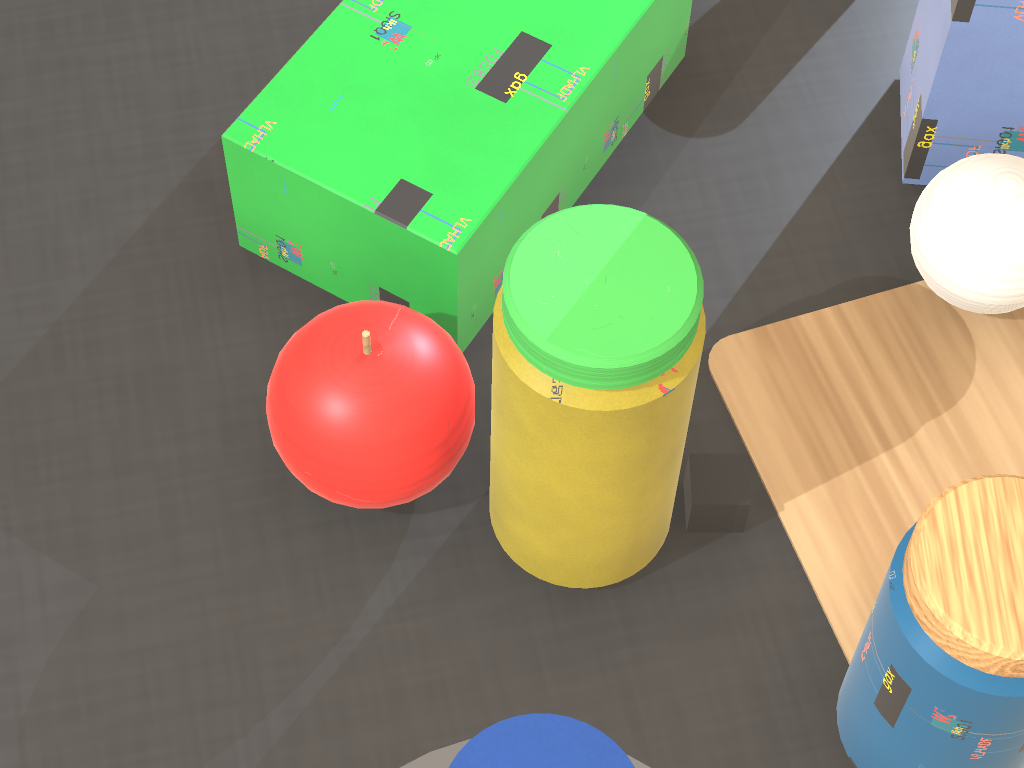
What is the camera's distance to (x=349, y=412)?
60.5 centimetres

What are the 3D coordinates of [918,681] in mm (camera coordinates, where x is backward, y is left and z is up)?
(-531, -112, -82)

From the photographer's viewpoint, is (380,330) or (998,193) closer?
(380,330)

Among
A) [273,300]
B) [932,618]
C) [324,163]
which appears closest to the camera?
[932,618]

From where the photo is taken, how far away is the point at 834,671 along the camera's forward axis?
2.050ft

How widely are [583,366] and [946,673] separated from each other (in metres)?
0.128

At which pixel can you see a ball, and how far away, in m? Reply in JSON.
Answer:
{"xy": [973, 233], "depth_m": 0.658}

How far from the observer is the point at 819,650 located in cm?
62.9

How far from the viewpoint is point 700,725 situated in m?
0.614

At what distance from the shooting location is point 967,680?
0.517 m

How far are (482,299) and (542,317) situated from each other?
149 mm

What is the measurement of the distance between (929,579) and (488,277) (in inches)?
8.63

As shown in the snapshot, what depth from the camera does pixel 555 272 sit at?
540 millimetres

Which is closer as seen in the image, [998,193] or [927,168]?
[998,193]

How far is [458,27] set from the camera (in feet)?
2.249

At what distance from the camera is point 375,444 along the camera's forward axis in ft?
1.990

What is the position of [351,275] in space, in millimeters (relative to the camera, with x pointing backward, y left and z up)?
(-682, 57, 38)

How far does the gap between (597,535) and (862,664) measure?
0.297ft
